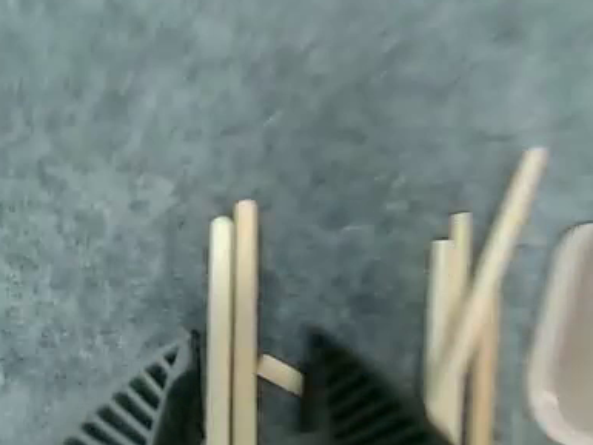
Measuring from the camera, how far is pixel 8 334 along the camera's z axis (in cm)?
17.3

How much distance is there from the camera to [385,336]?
0.642 feet

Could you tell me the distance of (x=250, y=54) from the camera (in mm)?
208

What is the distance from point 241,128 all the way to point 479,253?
8.0 cm

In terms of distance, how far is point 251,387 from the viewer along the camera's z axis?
0.175 meters

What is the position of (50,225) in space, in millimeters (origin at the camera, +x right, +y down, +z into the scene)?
(-65, 1, 182)

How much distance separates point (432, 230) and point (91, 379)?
0.105m

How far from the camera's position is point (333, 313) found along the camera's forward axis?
19.3 cm

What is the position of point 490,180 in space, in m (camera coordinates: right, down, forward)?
(0.059, -0.012, 0.216)

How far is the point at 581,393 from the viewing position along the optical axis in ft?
0.627

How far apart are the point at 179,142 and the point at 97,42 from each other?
0.119ft

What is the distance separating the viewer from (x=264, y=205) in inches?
7.73

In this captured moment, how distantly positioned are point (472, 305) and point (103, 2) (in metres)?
0.135

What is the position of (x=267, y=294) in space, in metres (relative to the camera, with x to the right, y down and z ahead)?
(-0.008, 0.020, 0.189)

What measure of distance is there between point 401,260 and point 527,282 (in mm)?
40

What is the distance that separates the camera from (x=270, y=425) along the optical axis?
18.8 cm

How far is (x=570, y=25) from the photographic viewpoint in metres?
0.235
